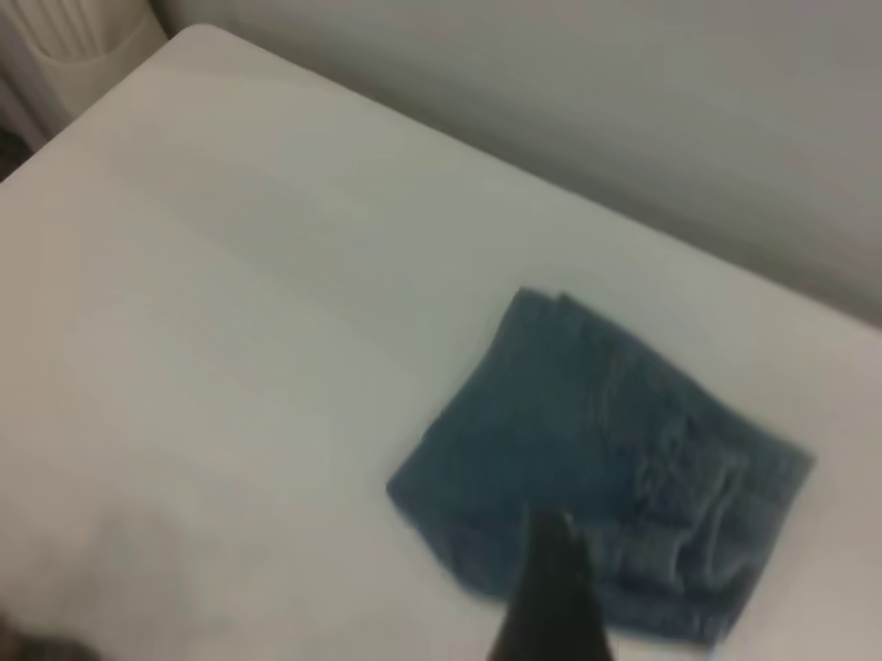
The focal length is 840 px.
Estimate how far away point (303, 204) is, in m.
0.838
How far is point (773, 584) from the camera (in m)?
0.602
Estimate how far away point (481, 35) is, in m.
0.795
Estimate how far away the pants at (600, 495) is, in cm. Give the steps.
True span ≈ 26.2 cm
Edge pixels: (453, 397), (750, 596)
Apparent span = √((750 − 453)² + (596 − 397)²) = 358 px
Distance from the camera = focal length × true span / apparent span = 840 × 26.2 / 358 = 61.5 cm
